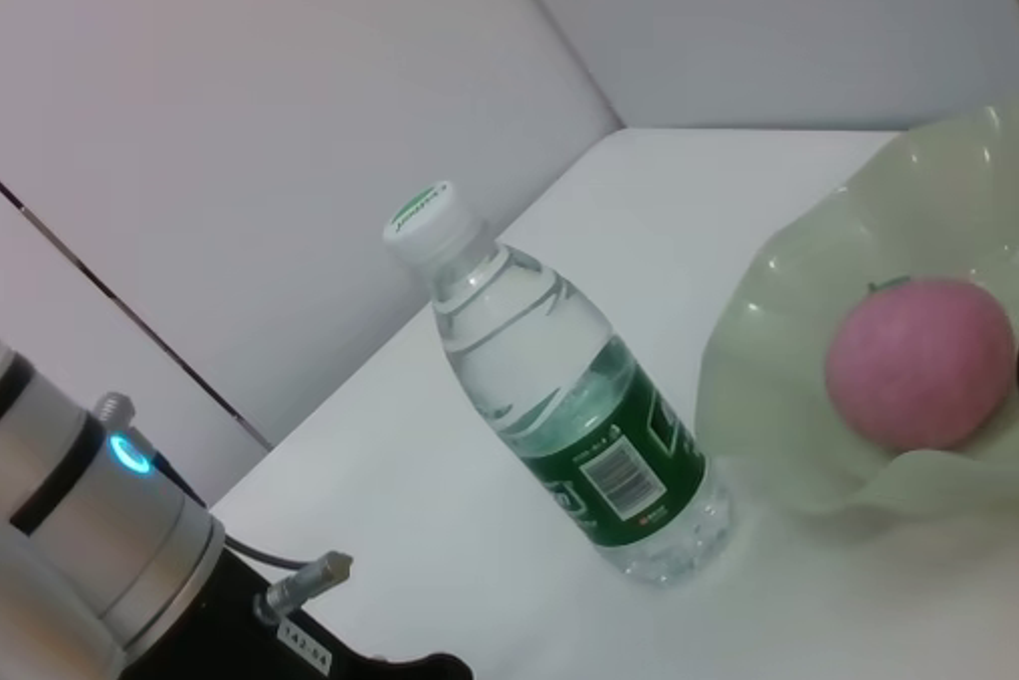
> Set the gripper width for the bottle at x=571, y=435: how wide is it? Tell me briefly.
About 5.8 cm.
> How long do you think the bottle at x=571, y=435 is? Tell me briefly.
It's 18.0 cm long.
> What's the z-distance of the bottle at x=571, y=435 from the camera? Tell me briefly.
I'd say 44.6 cm.
